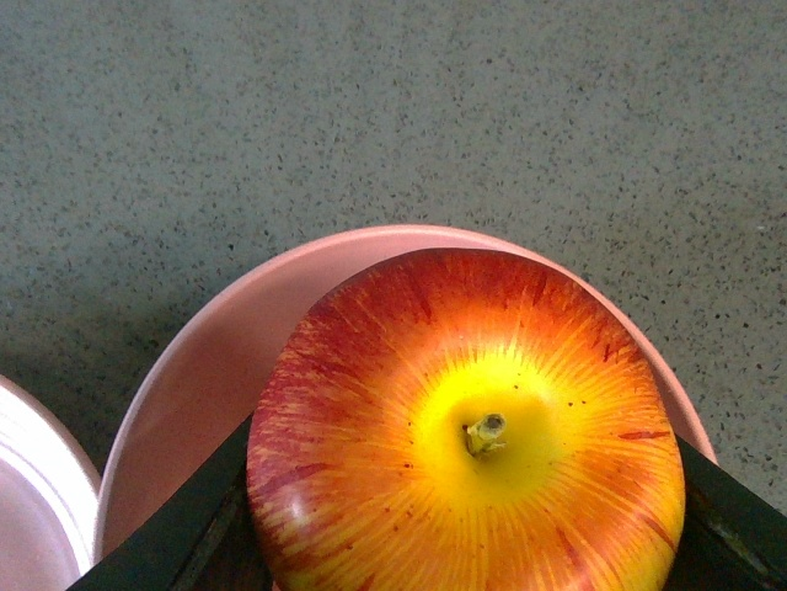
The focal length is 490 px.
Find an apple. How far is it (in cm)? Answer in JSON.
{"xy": [462, 431], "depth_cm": 7.1}
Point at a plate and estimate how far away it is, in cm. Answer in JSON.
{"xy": [203, 351], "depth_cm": 11.4}
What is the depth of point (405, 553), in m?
0.061
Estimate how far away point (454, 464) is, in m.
0.068
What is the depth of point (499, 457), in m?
0.070
